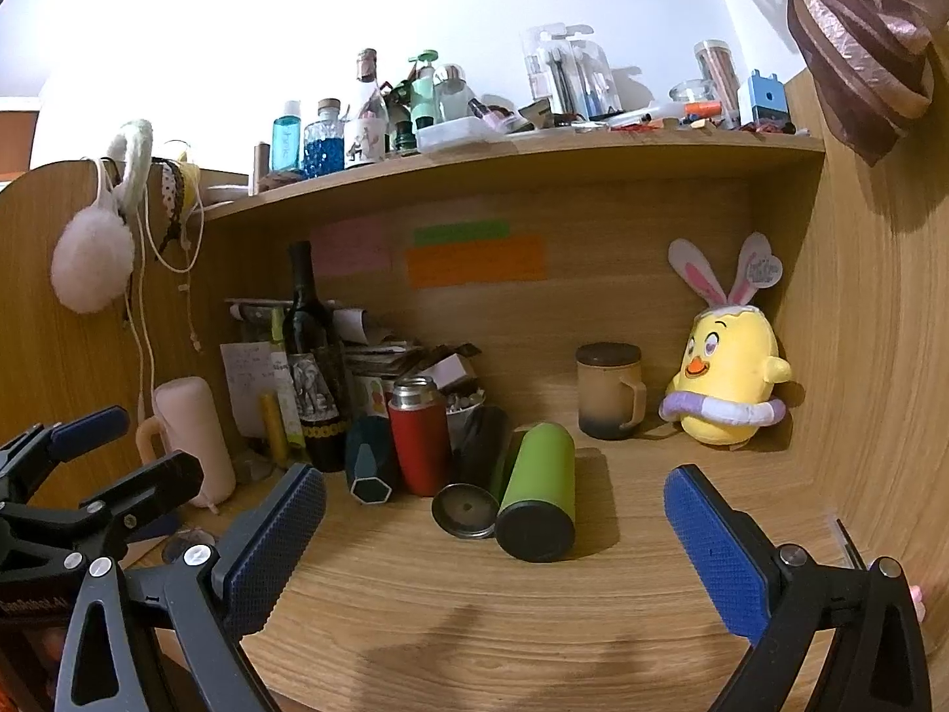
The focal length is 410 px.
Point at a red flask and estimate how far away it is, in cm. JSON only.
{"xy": [420, 435], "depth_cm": 41.1}
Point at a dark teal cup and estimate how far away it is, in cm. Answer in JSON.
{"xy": [368, 465], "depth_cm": 40.9}
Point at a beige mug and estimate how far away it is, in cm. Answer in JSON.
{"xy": [610, 390], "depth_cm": 49.9}
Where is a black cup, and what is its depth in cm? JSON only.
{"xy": [478, 478], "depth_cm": 35.8}
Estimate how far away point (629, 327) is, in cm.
56.9
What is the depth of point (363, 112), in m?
0.382
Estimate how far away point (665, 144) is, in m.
0.305
